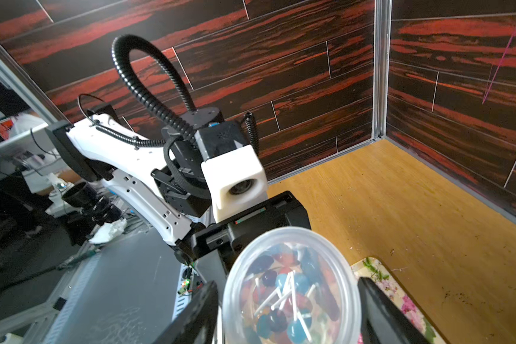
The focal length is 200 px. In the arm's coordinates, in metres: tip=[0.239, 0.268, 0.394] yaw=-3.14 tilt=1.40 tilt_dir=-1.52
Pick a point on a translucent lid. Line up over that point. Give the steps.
Translucent lid: pixel (319, 331)
Going straight down, the gripper lands: below the picture
Error right in the picture ~ 0.014 m
Error up in the picture ~ -0.017 m (measured in the arm's xy plane; from this camera angle, the point appears above the landing spot)
Picture right, in the arm's axes = (cos(yaw), sin(yaw)) = (cos(-3.14), sin(-3.14)) = (-1.000, -0.002)
Picture up, in the arm's axes = (-sin(yaw), cos(yaw)) = (0.002, -1.000)
Move = error right * picture right + error up * picture up = 0.014 * (-1.000, -0.002) + (-0.017) * (0.002, -1.000) = (-0.014, 0.017) m
Target = tip + move = (0.239, 0.268) + (-0.014, 0.017) = (0.225, 0.285) m
Distance to move = sqrt((-0.014)**2 + 0.017**2) = 0.022 m
Lined up before moving (within 0.02 m)? 0.022 >= 0.02, so no
